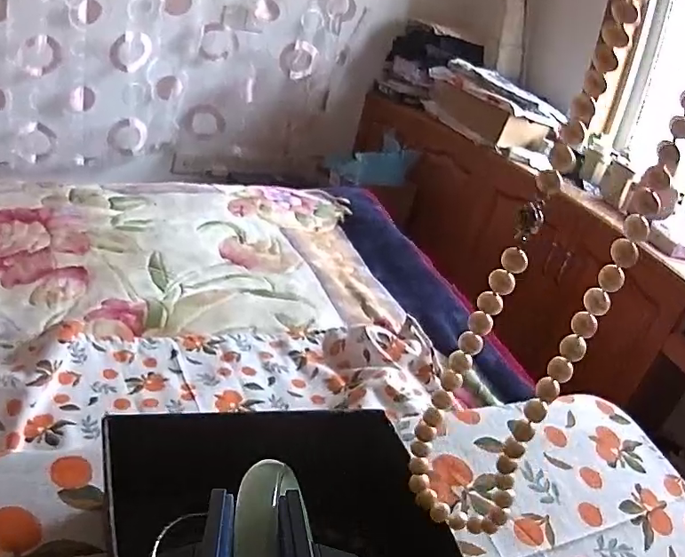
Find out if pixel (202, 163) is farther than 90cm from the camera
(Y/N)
Y
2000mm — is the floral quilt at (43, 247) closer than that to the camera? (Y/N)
Y
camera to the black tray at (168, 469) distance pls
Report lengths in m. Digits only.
0.210
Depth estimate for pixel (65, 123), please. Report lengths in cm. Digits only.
171.1
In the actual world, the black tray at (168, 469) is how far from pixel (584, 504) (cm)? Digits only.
26.6
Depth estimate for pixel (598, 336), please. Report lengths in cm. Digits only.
136.2
